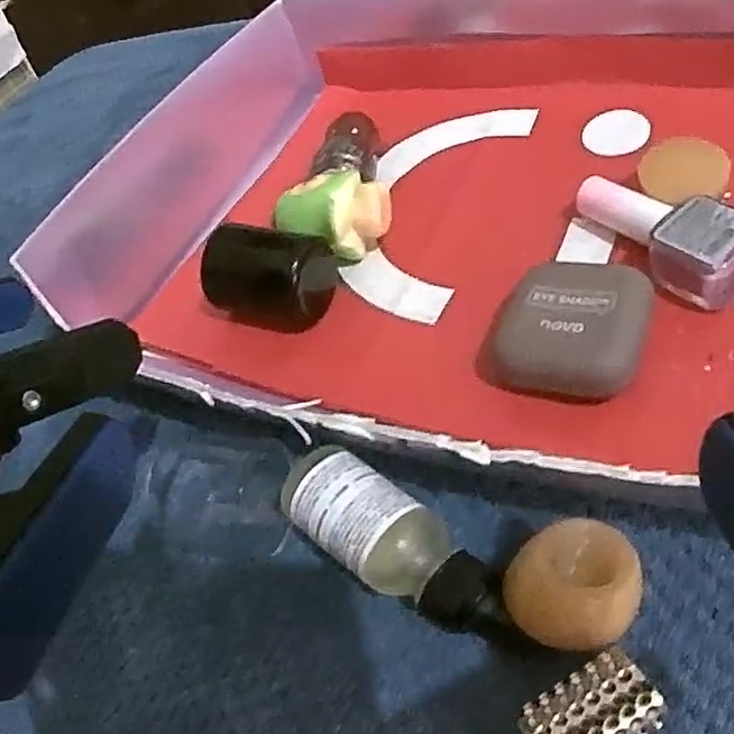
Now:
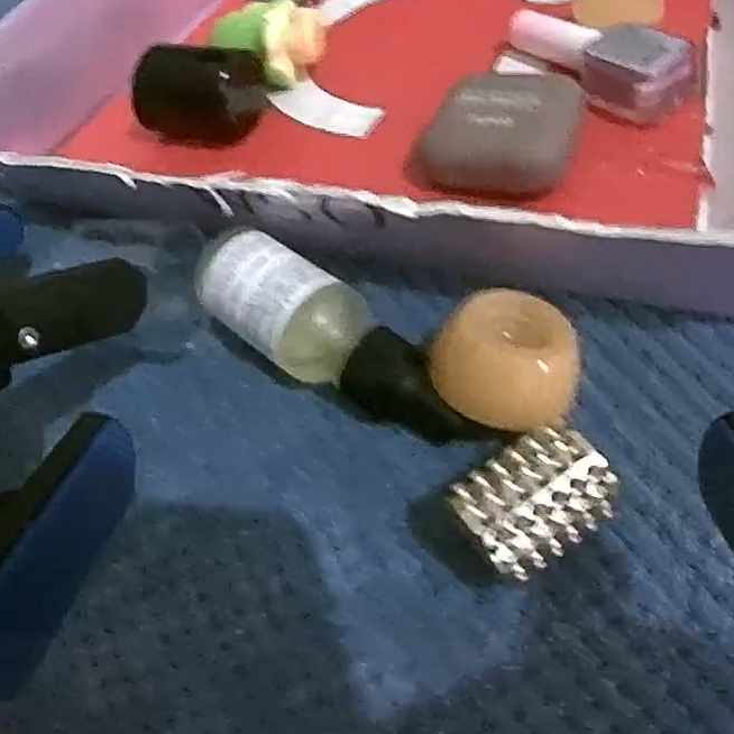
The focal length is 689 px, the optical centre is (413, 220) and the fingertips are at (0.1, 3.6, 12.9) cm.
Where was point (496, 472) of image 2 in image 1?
[558, 693]
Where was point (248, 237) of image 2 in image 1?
[331, 460]
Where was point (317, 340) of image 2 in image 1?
[399, 563]
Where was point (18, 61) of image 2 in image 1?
[82, 225]
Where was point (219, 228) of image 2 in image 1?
[303, 450]
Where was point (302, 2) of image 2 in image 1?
[366, 169]
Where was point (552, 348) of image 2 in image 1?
[617, 582]
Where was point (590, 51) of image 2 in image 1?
[658, 235]
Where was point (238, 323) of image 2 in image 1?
[324, 543]
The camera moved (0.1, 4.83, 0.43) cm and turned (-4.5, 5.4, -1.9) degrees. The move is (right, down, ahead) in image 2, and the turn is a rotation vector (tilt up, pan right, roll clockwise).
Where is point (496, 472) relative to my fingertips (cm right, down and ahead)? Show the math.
In image 1: (558, 693)
Lens distortion: too large to triangulate
Estimated depth ≈ 13.2 cm
Right of the camera ≈ 1.7 cm
Down from the camera ≈ 5.1 cm
From the fingertips = (right, down, depth) - fingertips = (1.7, 5.1, 13.2) - (0.1, 3.6, 12.9) = (1.6, 1.5, 0.3) cm
Between the fingers? maybe
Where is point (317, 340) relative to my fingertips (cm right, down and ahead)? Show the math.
In image 1: (399, 563)
Lens distortion: too large to triangulate
Estimated depth ≈ 16.7 cm
Right of the camera = (x - centre x) * depth / focal length = (317 - 413) * 16.7 / 689 = -2.3 cm
Down from the camera = (y - centre y) * depth / focal length = (340 - 220) * 16.7 / 689 = 2.9 cm
From the fingertips = (right, down, depth) - fingertips = (-2.3, 2.9, 16.7) - (0.1, 3.6, 12.9) = (-2.4, -0.7, 3.8) cm
Between the fingers? no
